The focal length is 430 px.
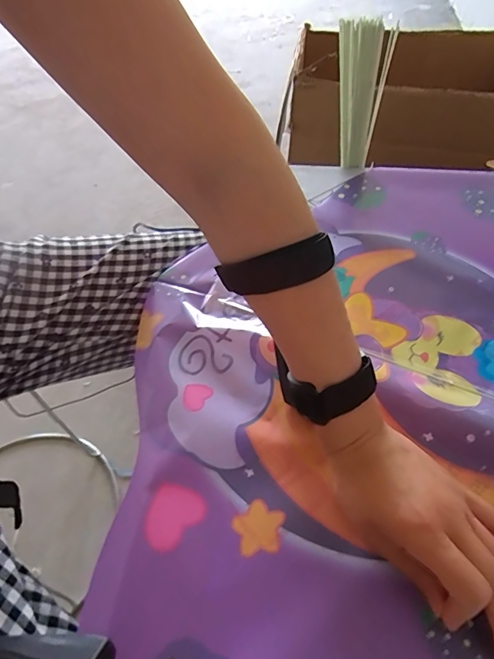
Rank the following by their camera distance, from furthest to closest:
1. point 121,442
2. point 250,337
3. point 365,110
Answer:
point 121,442
point 365,110
point 250,337

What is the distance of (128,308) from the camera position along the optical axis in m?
0.500

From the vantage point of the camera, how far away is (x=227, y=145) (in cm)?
22.3

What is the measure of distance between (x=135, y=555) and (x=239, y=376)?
0.164 m

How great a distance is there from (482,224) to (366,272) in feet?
0.556

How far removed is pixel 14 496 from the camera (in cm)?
39.2

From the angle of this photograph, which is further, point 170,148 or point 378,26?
point 378,26

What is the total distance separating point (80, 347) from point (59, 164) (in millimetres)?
1357

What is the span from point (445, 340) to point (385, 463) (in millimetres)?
174

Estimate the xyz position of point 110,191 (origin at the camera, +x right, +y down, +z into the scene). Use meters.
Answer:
(-0.461, -0.467, 1.435)

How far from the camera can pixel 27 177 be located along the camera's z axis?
149.7cm

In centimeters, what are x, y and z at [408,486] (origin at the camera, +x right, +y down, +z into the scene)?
(10.5, 10.2, 28.5)

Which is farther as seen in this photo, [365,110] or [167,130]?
[365,110]

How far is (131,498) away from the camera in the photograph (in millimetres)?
345

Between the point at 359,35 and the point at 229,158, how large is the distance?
0.366 metres

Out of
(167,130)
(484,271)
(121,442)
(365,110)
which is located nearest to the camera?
(167,130)

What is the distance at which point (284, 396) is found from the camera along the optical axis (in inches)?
14.65

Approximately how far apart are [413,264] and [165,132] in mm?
349

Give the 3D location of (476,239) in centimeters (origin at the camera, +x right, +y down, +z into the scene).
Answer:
(26.5, -10.4, 49.3)

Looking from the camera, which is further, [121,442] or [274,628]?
[121,442]

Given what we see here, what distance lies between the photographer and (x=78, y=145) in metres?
1.678

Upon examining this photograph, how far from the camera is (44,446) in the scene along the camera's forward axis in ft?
2.710

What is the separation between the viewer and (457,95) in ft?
2.692
